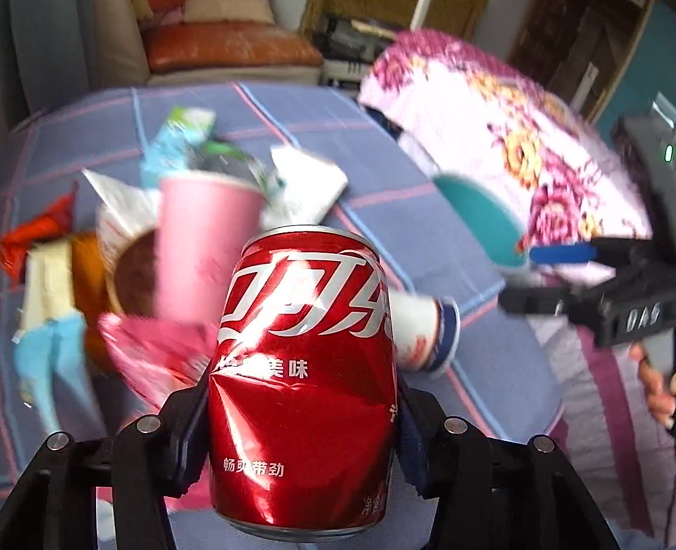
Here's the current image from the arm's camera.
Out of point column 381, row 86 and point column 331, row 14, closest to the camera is point column 381, row 86.
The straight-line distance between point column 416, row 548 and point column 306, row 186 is 31 cm.
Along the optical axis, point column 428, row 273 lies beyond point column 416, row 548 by 15 cm.
